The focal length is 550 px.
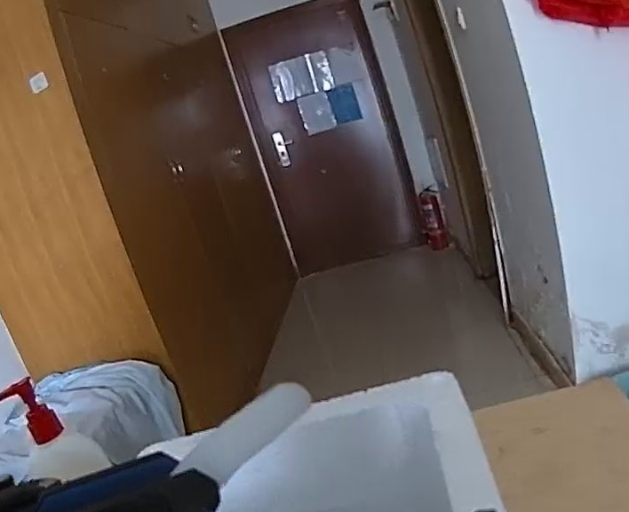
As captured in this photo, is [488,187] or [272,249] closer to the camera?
[488,187]

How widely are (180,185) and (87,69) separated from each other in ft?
2.426

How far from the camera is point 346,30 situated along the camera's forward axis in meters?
3.744

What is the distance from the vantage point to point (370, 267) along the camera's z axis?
3933mm

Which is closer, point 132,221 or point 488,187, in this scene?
point 132,221

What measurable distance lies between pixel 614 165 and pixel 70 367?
6.079 feet

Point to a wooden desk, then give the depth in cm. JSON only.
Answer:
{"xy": [604, 486], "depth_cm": 33.5}

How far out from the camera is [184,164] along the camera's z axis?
2406 millimetres

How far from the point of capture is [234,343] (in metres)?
2.396

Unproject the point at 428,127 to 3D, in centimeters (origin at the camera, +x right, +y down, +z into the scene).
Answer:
(71.5, -84.8, 340.5)

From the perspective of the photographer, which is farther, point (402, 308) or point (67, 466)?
point (402, 308)

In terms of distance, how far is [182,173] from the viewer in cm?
234.4

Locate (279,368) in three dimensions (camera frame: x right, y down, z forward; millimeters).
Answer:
(-175, 553, 2655)

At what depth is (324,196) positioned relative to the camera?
404.5 cm

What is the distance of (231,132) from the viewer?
345.4cm

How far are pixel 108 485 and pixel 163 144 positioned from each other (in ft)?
7.230

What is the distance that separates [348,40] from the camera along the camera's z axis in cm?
376.3

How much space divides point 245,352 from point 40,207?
1232mm
